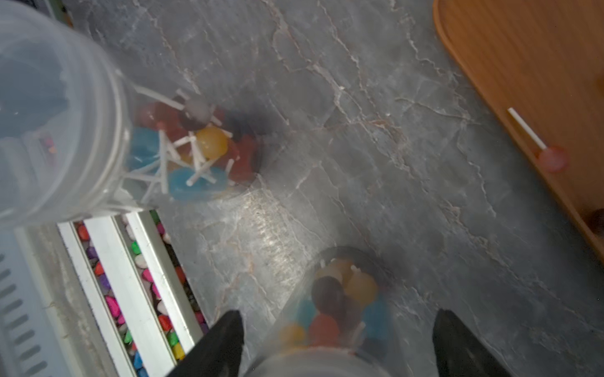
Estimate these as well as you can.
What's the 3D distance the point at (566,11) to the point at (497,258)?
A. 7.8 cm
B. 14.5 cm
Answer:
B
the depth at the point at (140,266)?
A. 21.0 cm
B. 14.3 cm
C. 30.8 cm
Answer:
A
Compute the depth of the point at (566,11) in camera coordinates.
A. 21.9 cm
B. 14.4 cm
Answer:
B
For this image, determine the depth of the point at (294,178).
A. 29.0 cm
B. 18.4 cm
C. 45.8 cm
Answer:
B
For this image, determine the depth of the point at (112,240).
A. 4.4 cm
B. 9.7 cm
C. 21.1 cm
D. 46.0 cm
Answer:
C
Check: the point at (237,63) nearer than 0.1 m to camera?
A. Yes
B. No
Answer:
B
